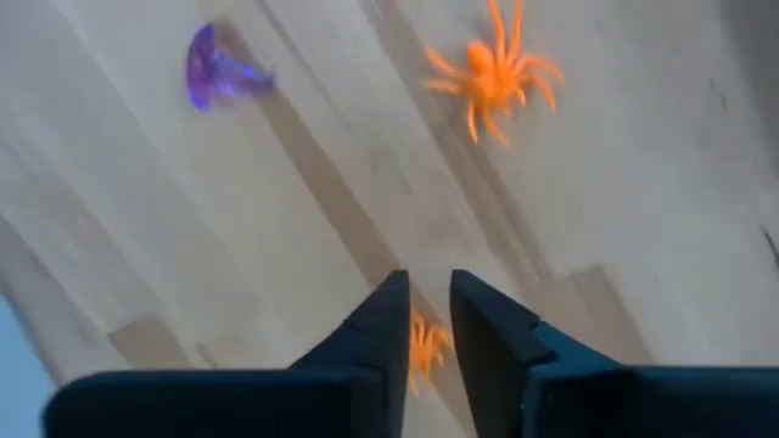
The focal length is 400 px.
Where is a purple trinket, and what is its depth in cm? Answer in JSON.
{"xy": [218, 67], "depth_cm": 12.1}
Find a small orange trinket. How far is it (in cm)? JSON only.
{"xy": [424, 347], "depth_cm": 14.1}
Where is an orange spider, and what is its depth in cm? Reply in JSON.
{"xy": [494, 74], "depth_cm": 10.2}
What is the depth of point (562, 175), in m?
0.109
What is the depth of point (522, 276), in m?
0.123
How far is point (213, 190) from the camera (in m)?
0.138
